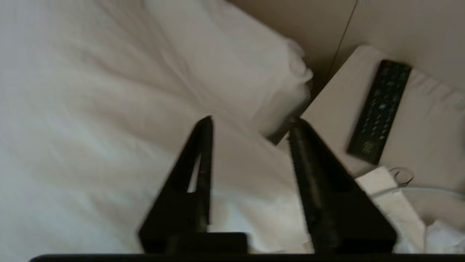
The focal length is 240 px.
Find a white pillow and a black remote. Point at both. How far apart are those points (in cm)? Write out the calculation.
White pillow: pixel (236, 61), depth ~ 38.1 cm
Black remote: pixel (381, 109), depth ~ 39.7 cm
Difference across the image ~ 25.9 cm
Depth difference = 39.7 - 38.1 = 1.6 cm
Total distance = sqrt(difference across the image**2 + depth difference**2) = sqrt(25.9**2 + 1.6**2) = 25.9 cm
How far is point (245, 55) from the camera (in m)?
0.386
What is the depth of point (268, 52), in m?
0.394
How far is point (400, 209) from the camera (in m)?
0.353
